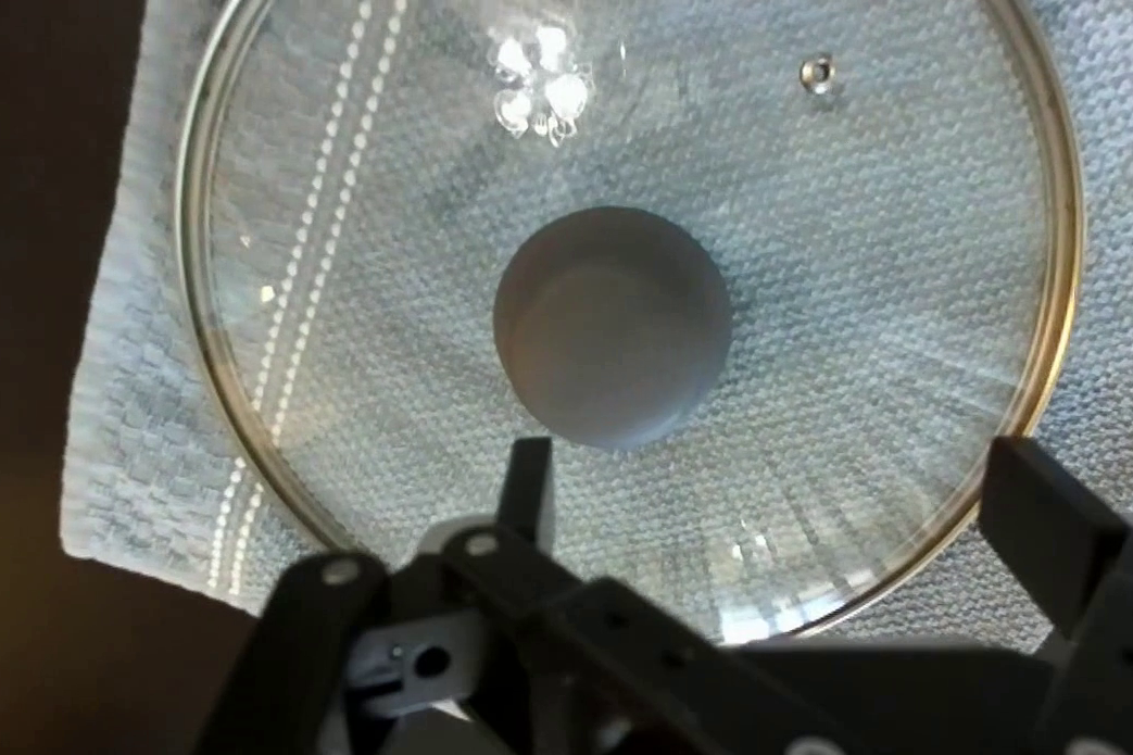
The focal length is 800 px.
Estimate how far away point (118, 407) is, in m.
0.270
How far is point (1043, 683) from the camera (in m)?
0.090
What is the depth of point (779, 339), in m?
0.249
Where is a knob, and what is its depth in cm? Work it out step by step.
Location: (613, 325)
Edge pixels: (525, 408), (694, 239)
Size in pixels = √((694 − 525)² + (408 − 239)²) = 239 px
Actual size ≈ 6.5 cm
Distance = focal length × actual size ÷ size in pixels = 800 × 6.5 ÷ 239 = 21.8 cm
